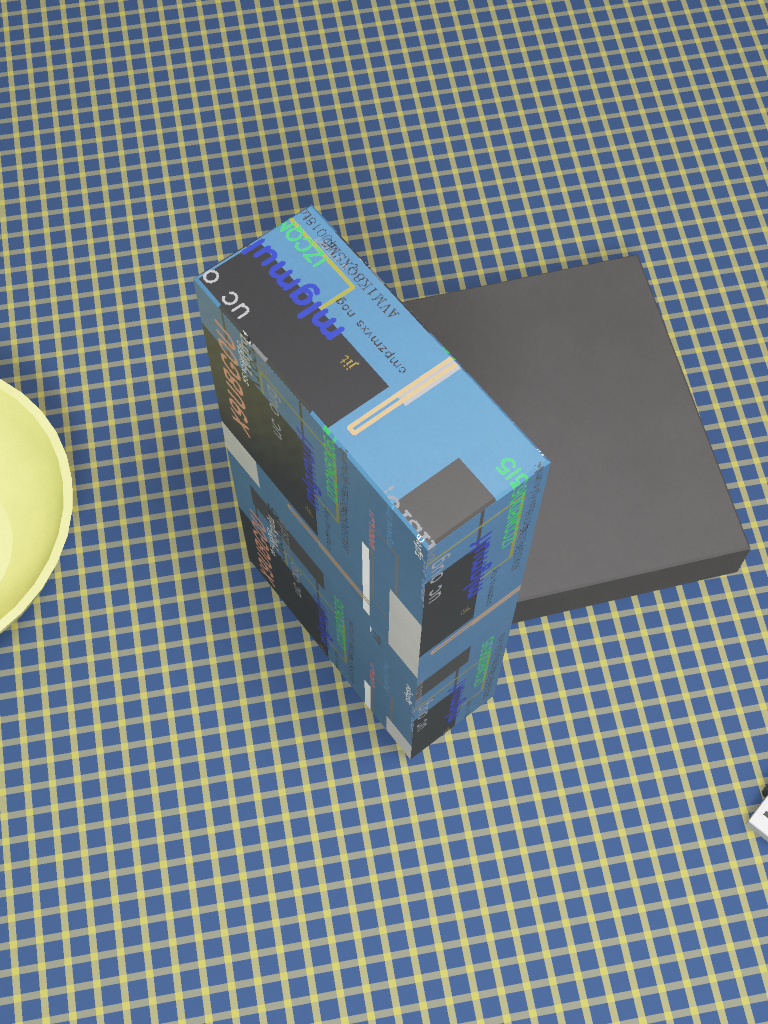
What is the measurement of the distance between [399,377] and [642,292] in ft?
0.71

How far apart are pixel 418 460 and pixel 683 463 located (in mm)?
196

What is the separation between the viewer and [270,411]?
36.4 centimetres

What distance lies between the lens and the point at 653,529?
490 millimetres

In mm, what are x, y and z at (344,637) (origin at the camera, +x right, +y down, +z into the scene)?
(-12, 39, 450)

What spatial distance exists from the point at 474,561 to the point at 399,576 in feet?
0.06

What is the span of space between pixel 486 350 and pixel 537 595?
95 mm

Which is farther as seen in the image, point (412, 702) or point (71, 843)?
point (71, 843)

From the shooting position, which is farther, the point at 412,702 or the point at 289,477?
the point at 412,702

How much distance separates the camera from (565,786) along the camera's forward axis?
18.67 inches

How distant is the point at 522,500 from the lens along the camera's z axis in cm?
33.8

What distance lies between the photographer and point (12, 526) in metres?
0.51

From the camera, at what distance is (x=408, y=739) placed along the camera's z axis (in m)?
0.46

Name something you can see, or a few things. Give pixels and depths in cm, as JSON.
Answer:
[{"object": "box", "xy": [597, 432], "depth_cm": 50.5}]

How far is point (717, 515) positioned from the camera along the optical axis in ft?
1.61

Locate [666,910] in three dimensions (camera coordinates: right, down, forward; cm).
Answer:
(8.9, 12.6, 45.7)

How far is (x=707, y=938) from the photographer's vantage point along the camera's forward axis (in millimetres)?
454

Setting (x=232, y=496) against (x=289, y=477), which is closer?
(x=289, y=477)
